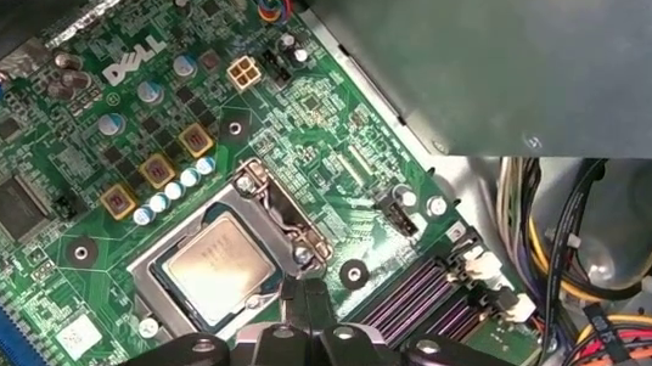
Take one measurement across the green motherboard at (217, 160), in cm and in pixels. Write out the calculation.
True span ≈ 16.0 cm
Endpoints: (13, 320), (339, 66)
Span in the image = √((339 - 13)² + (320 - 66)²) = 413 px
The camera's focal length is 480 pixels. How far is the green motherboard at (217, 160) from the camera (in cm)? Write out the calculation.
Depth = focal length × true span / span in the image = 480 × 16.0 / 413 = 18.6 cm
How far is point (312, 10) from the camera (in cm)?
21.0
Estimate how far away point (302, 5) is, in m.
0.21
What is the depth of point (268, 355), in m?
0.10
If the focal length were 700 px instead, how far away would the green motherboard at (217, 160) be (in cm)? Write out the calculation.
Depth = focal length × true span / span in the image = 700 × 16.0 / 413 = 27.1 cm
